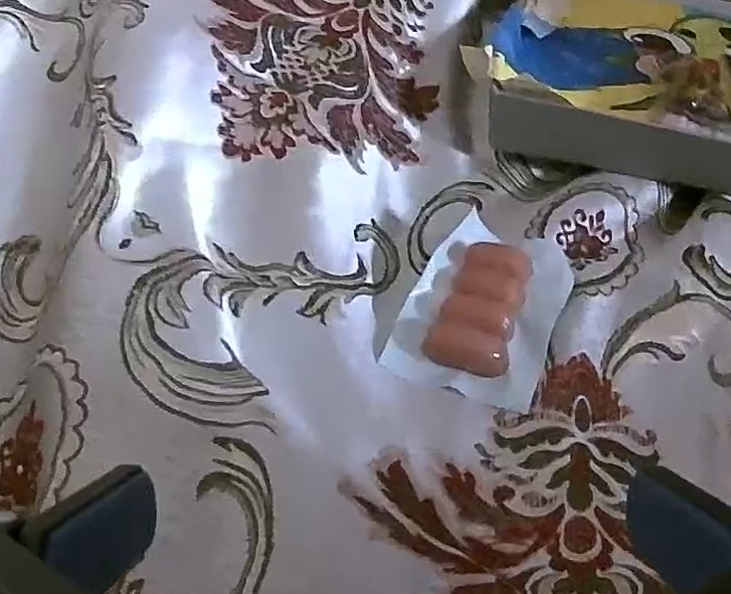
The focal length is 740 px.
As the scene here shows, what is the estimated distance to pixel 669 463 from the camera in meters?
0.273

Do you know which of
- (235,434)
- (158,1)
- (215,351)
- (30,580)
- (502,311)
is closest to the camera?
(30,580)

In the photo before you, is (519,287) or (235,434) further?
(519,287)

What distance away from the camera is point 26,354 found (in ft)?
0.830

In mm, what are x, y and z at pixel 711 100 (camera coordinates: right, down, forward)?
(198, -113, 379)

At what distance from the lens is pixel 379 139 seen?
15.23 inches

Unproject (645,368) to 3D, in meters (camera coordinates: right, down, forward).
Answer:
(0.120, 0.031, 0.300)

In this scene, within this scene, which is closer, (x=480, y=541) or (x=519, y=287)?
(x=480, y=541)

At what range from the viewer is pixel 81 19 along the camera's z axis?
36.1 cm

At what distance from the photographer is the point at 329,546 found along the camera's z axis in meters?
0.199

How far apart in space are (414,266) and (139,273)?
0.144 metres

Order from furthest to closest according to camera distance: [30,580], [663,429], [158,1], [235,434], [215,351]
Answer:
[158,1] > [663,429] > [215,351] > [235,434] > [30,580]

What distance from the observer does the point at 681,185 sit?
377 millimetres

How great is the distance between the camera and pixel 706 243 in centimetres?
33.4

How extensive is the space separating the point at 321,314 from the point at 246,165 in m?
0.089

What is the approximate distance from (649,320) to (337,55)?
0.217 m

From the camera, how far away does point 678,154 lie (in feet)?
1.150

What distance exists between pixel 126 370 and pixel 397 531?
98 millimetres

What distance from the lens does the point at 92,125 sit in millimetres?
299

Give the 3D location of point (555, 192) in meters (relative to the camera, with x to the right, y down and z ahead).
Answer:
(0.101, -0.056, 0.381)

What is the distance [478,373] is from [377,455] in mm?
64

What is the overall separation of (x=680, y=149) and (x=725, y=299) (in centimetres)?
8.5

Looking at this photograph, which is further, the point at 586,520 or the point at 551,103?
the point at 551,103
